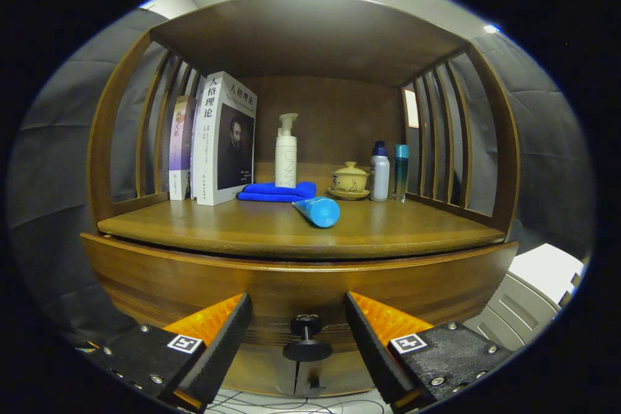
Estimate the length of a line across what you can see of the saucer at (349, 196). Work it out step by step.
Actual span ≈ 6.9 cm
Edges: (331, 193), (366, 195)
Apparent span = √((366 − 331)² + (195 − 193)²) = 35 px
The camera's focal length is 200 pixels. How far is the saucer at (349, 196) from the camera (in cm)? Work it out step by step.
Distance = focal length × actual span ÷ apparent span = 200 × 6.9 ÷ 35 = 39.4 cm
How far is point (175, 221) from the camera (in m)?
0.209
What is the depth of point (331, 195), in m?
0.424
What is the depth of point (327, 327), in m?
0.149
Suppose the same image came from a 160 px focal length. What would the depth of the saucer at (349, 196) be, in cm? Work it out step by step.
Distance = focal length × actual span ÷ apparent span = 160 × 6.9 ÷ 35 = 31.5 cm
